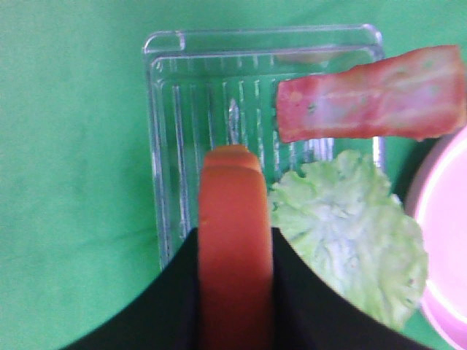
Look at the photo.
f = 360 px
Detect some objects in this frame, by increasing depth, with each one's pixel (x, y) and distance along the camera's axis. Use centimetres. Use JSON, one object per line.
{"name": "red toy bacon", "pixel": [419, 94], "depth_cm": 18.5}
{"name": "clear plastic tray", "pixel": [207, 90], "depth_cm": 23.8}
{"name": "green toy lettuce", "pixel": [341, 216], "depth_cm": 24.0}
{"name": "pink plate", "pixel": [436, 198], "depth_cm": 26.3}

